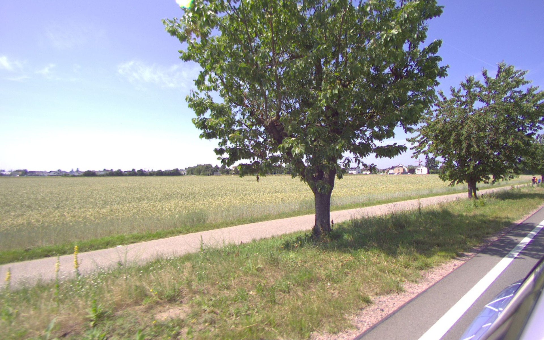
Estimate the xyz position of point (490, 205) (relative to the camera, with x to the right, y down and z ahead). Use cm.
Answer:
(973, 163, 1234)

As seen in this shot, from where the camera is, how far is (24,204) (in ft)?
45.5

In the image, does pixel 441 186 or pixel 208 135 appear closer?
pixel 208 135

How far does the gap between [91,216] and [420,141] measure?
63.1 feet

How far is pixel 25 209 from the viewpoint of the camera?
38.4 ft

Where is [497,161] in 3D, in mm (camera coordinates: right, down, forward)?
(13081, -289, 16091)

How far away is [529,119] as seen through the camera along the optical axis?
14.7 metres

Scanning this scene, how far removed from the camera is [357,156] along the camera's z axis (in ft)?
20.3

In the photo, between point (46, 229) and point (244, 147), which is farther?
point (46, 229)

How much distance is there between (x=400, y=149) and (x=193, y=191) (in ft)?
53.6

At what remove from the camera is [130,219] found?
1114cm

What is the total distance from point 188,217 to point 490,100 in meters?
17.2

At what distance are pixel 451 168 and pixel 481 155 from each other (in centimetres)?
183

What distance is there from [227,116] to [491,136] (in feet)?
66.4

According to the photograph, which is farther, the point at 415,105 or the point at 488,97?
the point at 488,97

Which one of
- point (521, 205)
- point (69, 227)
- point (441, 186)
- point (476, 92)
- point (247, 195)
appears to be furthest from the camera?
point (441, 186)

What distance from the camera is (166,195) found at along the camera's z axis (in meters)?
17.0

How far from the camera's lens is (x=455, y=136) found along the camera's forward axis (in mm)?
16253

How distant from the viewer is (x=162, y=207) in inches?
506

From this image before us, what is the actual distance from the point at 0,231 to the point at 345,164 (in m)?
11.5

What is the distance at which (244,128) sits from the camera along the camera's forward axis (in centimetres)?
784

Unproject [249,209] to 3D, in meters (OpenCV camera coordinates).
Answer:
(-0.99, 2.15, 14.58)

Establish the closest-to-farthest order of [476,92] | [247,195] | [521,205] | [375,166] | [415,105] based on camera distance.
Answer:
[415,105] → [375,166] → [521,205] → [247,195] → [476,92]
